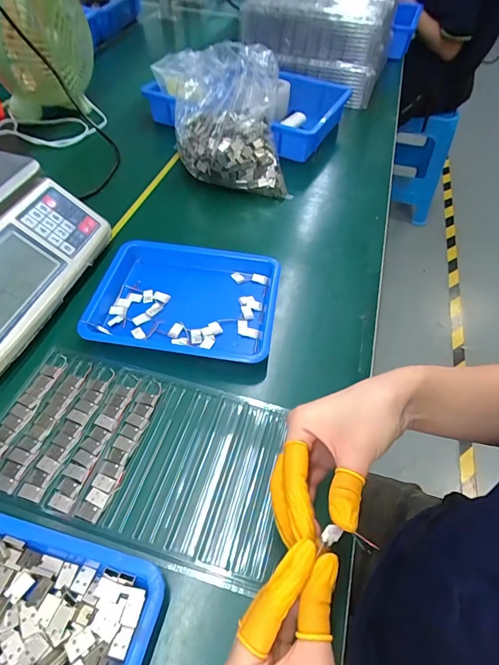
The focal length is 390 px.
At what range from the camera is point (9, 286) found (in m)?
0.431

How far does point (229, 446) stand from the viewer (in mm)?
381

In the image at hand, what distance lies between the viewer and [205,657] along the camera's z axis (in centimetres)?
28.1

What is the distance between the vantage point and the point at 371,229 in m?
0.611

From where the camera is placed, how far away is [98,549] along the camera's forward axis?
298 millimetres

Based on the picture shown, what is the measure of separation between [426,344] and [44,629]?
6.592ft

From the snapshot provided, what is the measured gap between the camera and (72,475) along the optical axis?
348 millimetres

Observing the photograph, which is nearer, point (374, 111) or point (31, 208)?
point (31, 208)

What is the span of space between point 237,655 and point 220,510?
14.2 centimetres

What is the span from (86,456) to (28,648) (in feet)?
0.455

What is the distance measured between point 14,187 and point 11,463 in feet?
1.067

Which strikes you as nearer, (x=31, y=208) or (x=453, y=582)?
(x=453, y=582)

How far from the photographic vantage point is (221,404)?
0.402m

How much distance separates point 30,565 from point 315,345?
1.126ft

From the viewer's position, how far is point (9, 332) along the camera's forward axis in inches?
16.17

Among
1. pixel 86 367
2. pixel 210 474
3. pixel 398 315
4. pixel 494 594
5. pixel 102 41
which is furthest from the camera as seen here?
pixel 398 315

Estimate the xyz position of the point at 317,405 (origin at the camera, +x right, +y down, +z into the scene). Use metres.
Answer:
(0.049, 0.053, 0.281)

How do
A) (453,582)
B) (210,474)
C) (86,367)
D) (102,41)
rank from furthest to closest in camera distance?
(102,41)
(86,367)
(210,474)
(453,582)

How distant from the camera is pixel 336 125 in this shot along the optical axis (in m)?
0.854

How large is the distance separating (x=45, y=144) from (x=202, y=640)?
2.632ft

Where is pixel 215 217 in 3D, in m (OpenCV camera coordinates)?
(-0.060, -0.200, 0.674)

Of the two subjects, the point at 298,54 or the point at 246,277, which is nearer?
the point at 246,277

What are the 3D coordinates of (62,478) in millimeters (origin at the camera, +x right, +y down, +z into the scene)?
(-168, 131, 346)
